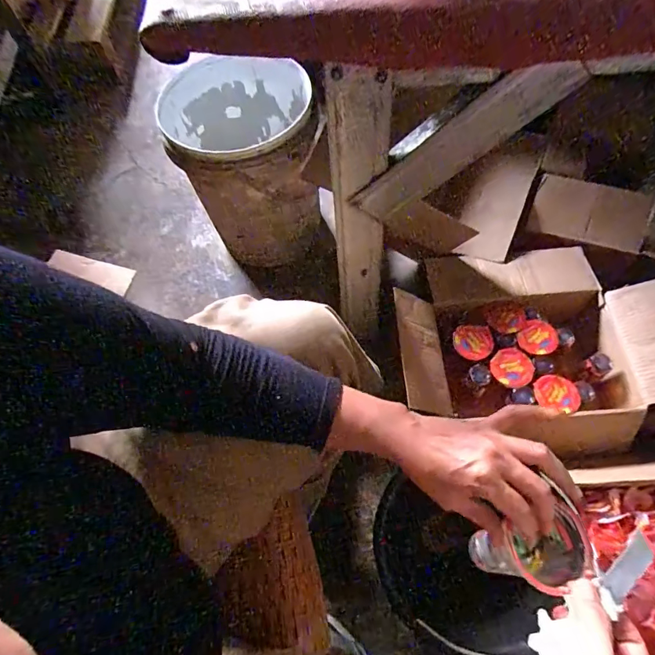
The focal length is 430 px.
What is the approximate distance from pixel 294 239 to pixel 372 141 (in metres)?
0.49

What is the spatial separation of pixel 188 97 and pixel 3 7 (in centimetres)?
54.4

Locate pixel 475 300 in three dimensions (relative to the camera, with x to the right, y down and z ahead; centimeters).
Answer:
(29.1, -5.3, 83.9)

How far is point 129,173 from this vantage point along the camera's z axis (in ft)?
4.02

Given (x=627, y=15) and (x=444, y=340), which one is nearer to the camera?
(x=627, y=15)

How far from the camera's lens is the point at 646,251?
879 mm

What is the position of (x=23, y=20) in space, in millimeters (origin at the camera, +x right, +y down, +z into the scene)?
(-742, -750, 1074)

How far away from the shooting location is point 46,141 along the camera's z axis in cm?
122.8

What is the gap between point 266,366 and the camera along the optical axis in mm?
398

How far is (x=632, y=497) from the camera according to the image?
67.6 centimetres

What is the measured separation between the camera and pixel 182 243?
3.666ft

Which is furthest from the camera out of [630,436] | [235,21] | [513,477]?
[630,436]

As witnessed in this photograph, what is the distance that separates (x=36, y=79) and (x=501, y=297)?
4.187ft

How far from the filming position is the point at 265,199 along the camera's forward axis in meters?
0.88

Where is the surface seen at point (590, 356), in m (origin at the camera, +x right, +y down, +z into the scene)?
(0.487, 0.053, 0.786)

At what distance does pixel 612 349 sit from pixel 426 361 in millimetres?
350

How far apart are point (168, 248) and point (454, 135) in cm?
82.4

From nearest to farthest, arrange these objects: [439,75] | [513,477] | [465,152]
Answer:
[513,477] → [439,75] → [465,152]

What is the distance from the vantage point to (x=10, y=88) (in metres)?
1.13

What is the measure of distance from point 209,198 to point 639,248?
894 millimetres

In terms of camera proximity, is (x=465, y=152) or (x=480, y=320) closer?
(x=465, y=152)

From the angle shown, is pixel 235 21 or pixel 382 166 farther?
pixel 382 166

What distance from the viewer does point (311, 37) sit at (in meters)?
0.40
